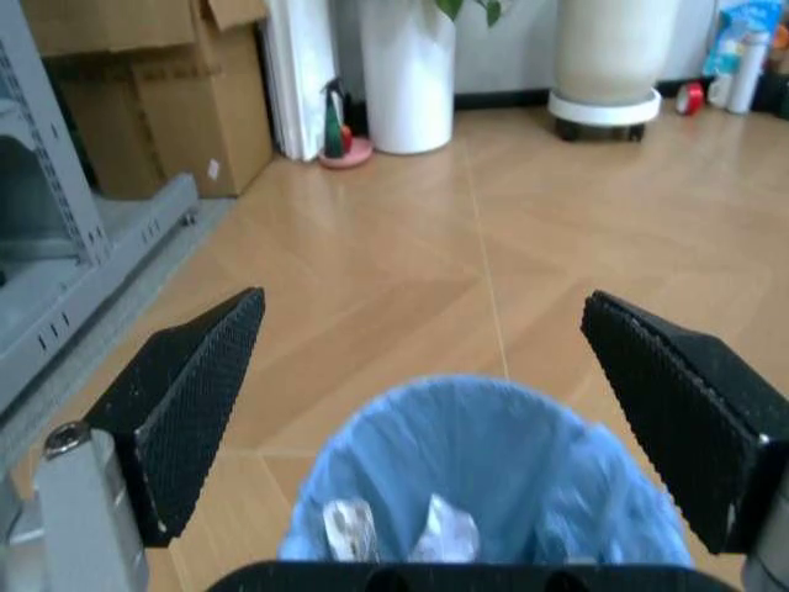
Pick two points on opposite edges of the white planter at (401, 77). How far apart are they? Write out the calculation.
True span ≈ 33.0 cm
Edges: (365, 77), (453, 77)
Span in the image = 453 - 365 = 88 px
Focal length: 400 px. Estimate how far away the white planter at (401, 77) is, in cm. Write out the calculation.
Depth = focal length · true span / span in the image = 400 · 33.0 / 88 = 150.0 cm
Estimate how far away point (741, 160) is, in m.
1.286
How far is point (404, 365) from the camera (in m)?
0.747
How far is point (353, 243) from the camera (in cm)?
108.8
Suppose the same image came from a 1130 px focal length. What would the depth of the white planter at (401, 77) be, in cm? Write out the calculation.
Depth = focal length · true span / span in the image = 1130 · 33.0 / 88 = 423.8 cm
